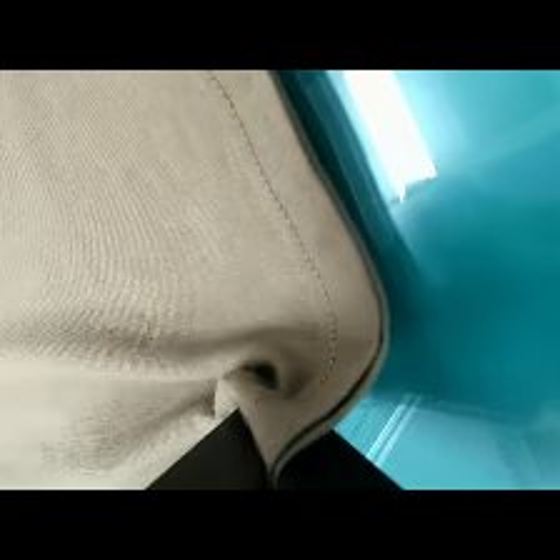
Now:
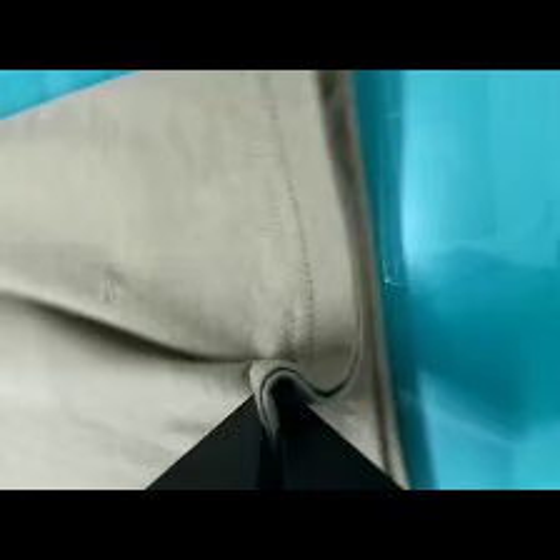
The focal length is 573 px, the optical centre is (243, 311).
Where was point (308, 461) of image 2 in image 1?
on the gripper
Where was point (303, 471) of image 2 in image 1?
on the gripper
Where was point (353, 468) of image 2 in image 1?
on the gripper
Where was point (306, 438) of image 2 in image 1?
on the gripper
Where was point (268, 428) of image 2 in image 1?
on the gripper
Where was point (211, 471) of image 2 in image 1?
on the gripper
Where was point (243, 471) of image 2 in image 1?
on the gripper
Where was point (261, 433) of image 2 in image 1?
on the gripper
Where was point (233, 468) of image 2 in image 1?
on the gripper
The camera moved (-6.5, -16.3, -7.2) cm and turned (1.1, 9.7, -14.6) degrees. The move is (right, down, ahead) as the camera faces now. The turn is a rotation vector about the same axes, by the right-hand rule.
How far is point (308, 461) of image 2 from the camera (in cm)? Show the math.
In image 1: it moves with the camera, so can't triangulate
Estimated depth: about 11.7 cm
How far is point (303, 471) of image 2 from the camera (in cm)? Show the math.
In image 1: it moves with the camera, so can't triangulate
Estimated depth: about 11.4 cm
